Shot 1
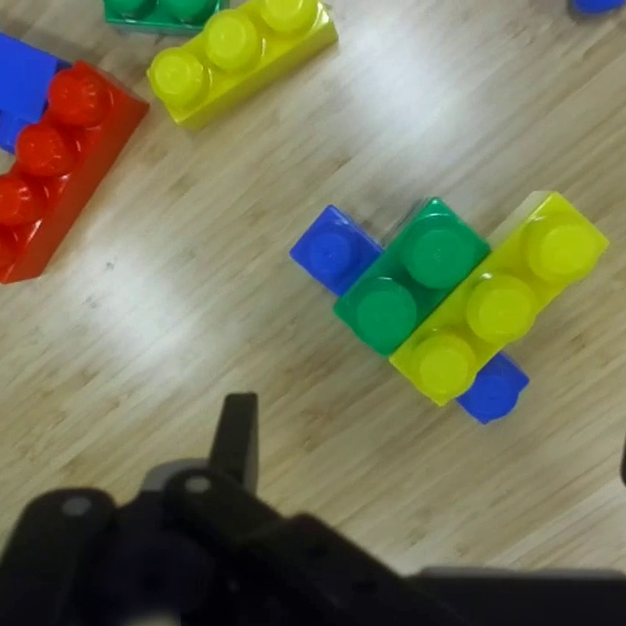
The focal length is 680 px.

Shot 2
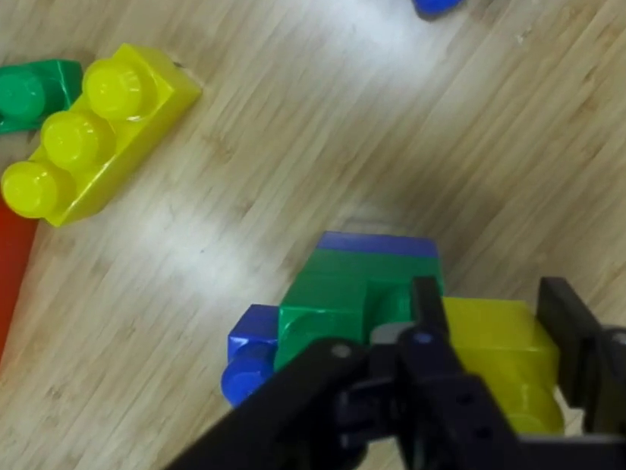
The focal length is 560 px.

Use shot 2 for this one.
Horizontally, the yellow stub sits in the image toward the left.
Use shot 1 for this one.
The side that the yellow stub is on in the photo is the right.
